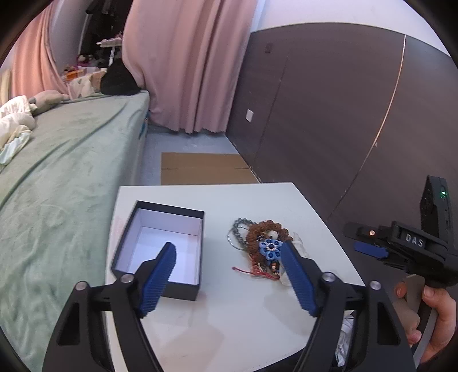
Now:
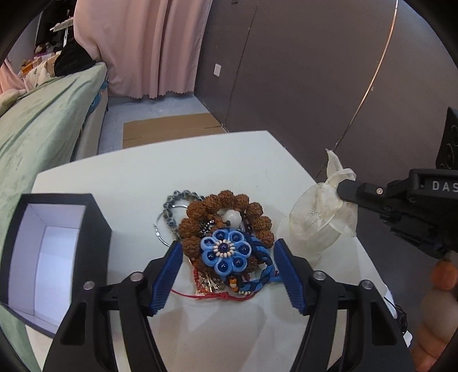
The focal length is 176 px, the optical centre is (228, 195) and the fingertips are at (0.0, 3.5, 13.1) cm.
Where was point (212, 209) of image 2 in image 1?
[263, 229]
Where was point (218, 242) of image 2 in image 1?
[268, 244]
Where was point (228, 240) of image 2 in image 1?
[273, 243]
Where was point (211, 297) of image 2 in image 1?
[259, 275]
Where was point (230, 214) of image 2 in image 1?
[272, 232]
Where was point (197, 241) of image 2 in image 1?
[257, 243]
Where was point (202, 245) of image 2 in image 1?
[260, 245]
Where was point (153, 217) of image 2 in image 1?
[225, 232]
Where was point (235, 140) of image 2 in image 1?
[268, 189]
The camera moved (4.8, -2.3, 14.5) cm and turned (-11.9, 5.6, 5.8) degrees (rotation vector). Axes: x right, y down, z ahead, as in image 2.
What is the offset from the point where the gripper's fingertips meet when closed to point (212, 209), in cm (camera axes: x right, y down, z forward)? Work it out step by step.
Same point in image 1: (263, 229)
Lens distortion: small
With the camera's turn undone = (263, 229) rotated by (11.9, -5.6, -5.8) degrees = (246, 189)
Disparity in x = 246 − 212 = 34 px
Pixels from centre = 246 − 228 = 18 px
Depth = (focal length × move right − pixels from centre × move ahead) / disparity = (176 × 4.8 − 18 × 14.5) / 34 = (844.8 − 261) / 34 = 583.8 / 34 = 17.2 cm
Right of the camera = (x − centre x) × depth / focal length = (212 − 228) × 17.2 / 176 = -1.6 cm
Down from the camera = (y − centre y) × depth / focal length = (209 − 195) × 17.2 / 176 = 1.4 cm
Offset = (right, down, depth) − fingertips = (-1.6, 1.4, 17.2) − (0.0, 3.5, 13.1) = (-1.6, -2.1, 4.1) cm
Between the fingers? no
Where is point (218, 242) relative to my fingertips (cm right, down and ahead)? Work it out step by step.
Same point in image 1: (268, 244)
Lens distortion: small
With the camera's turn undone = (268, 244) rotated by (11.9, -5.6, -5.8) degrees = (252, 203)
Disparity in y = 203 − 242 = -39 px
Pixels from centre = 203 − 195 = 8 px
Depth = (focal length × move down − pixels from centre × move ahead) / disparity = (176 × (-2.3) − 8 × 14.5) / (-39) = (-404.8 − 116) / (-39) = -520.8 / (-39) = 13.4 cm
Right of the camera = (x − centre x) × depth / focal length = (218 − 228) × 13.4 / 176 = -0.8 cm
Down from the camera = (y − centre y) × depth / focal length = (242 − 195) × 13.4 / 176 = 3.6 cm
Offset = (right, down, depth) − fingertips = (-0.8, 3.6, 13.4) − (0.0, 3.5, 13.1) = (-0.8, 0.1, 0.3) cm
Between the fingers? yes
